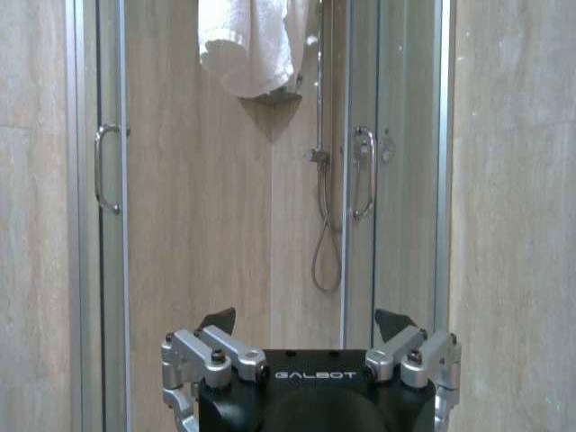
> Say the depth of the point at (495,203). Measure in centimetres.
About 79.9 cm.
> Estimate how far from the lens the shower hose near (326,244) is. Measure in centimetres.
About 124.2 cm.
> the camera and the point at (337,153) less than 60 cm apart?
No.
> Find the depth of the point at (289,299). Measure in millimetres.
About 1399 mm.
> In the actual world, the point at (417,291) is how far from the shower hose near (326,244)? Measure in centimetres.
About 40.3 cm.
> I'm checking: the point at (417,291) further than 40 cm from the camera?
Yes.
